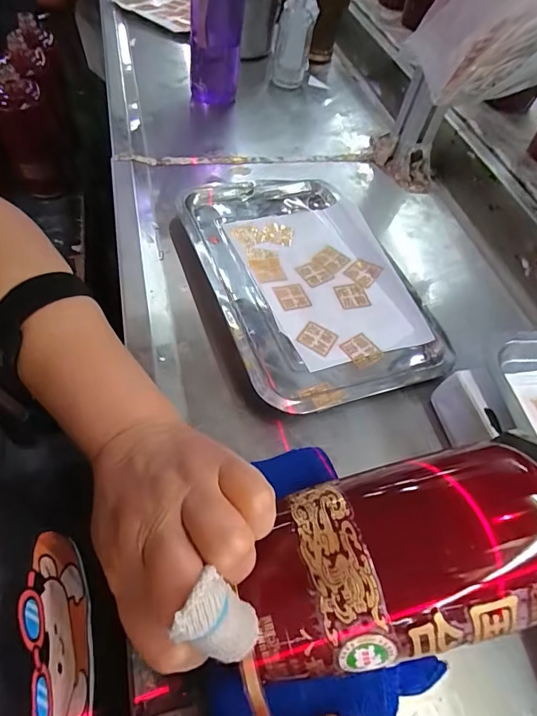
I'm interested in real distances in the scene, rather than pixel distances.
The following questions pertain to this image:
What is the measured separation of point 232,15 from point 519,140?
1.431 ft

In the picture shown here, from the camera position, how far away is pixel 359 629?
18.6 centimetres

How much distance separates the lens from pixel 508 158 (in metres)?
0.58

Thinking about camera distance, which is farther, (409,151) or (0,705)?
(409,151)

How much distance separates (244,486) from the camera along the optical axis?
18.8cm

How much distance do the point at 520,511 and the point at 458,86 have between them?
1.286 feet

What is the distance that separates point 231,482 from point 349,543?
59 millimetres

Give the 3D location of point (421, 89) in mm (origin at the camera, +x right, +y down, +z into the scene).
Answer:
(184, -328, 519)

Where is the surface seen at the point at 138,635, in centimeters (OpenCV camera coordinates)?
(-5.2, 10.9, 16.7)

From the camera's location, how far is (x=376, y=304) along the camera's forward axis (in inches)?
17.51

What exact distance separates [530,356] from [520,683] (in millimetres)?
231

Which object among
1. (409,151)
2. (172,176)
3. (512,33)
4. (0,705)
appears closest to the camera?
(0,705)

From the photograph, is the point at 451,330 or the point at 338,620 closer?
the point at 338,620

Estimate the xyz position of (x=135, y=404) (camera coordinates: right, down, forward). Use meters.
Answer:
(-0.079, 0.027, 0.245)

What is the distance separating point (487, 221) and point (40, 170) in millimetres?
664

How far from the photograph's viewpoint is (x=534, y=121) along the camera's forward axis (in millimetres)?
650

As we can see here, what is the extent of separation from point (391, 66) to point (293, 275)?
0.55 meters

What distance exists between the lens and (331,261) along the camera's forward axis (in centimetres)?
46.9

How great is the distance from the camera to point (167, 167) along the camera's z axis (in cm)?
51.8

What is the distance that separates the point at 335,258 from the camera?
1.545ft

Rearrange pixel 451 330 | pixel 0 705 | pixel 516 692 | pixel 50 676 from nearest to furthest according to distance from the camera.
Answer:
pixel 0 705 → pixel 50 676 → pixel 516 692 → pixel 451 330

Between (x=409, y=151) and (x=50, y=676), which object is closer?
(x=50, y=676)

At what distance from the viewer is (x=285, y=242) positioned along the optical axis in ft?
1.56
